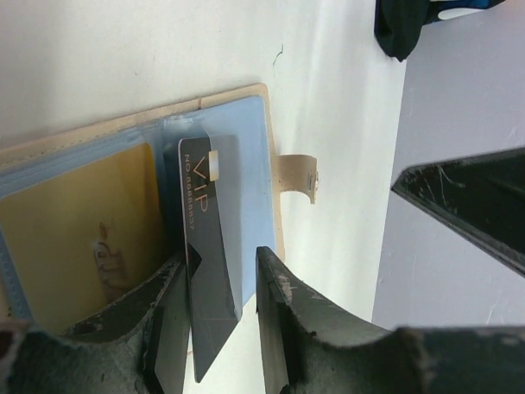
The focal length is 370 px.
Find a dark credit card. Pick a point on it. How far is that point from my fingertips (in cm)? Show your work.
Where the fingertips would meet: pixel (223, 255), depth ~ 14.9 cm
Dark credit card: pixel (210, 289), depth ~ 14.9 cm
Forward = object depth - fingertip depth = 14.9 - 14.9 = 0.0 cm
Right of the fingertips ~ -0.5 cm
Down from the fingertips ~ 1.4 cm
Straight-line distance = sqrt(forward**2 + right**2 + down**2) = sqrt(0.0**2 + (-0.5)**2 + 1.4**2) = 1.5 cm
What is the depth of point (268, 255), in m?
0.13
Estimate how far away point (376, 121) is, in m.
0.40
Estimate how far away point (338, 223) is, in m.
0.33
